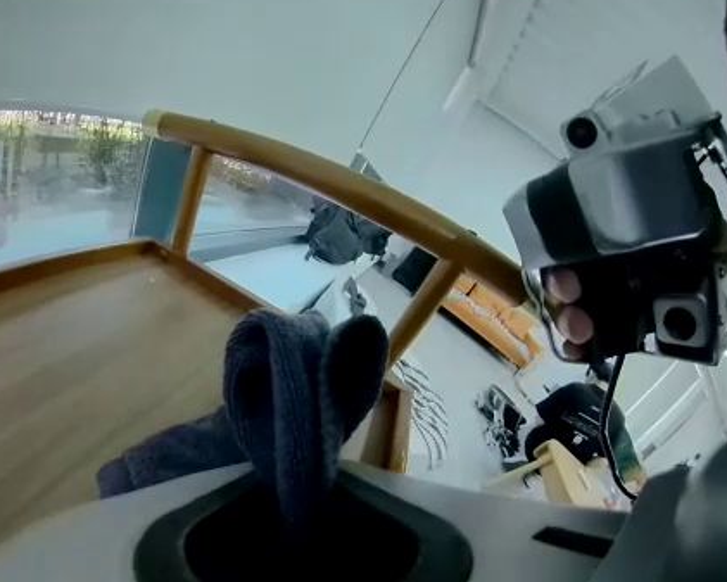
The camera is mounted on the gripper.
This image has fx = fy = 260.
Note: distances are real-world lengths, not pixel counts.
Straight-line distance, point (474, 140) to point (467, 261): 12.8 feet.
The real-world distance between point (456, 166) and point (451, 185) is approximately 0.8 feet.
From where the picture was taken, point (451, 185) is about 11.2 feet away.
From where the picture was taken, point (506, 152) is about 10.7 feet away.
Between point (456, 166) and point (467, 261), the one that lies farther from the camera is point (456, 166).
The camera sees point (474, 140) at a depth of 10.8 feet.
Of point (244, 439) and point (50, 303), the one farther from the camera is point (50, 303).
